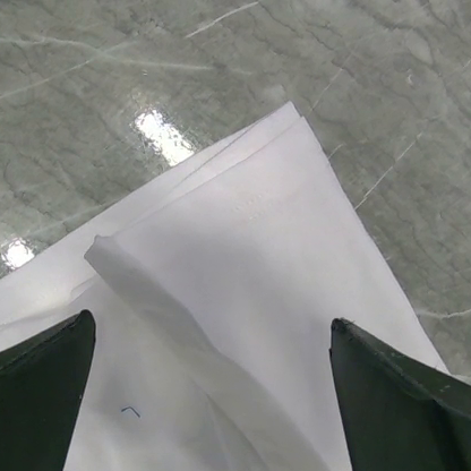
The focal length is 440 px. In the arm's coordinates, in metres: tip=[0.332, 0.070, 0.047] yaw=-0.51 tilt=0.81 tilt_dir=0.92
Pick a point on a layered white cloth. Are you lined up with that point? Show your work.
Layered white cloth: at (215, 277)
Spot straight below the gripper: (203, 312)
Gap right in the image ≈ 0.005 m
Gap up in the image ≈ 0.013 m
Image right, in the arm's axes = (cos(yaw), sin(yaw)) = (cos(-0.51), sin(-0.51)) = (0.873, -0.488)
Image up, in the arm's axes = (-sin(yaw), cos(yaw)) = (0.488, 0.873)
Move = gap right × image right + gap up × image up = 0.005 × (0.873, -0.488) + 0.013 × (0.488, 0.873) = (0.011, 0.009) m
New position = tip + move = (0.332, 0.070) + (0.011, 0.009) = (0.343, 0.079) m
Length of the move = √(0.011² + 0.009²) = 0.014 m
Lined up (within 0.02 m)? 0.014 < 0.02, so yes
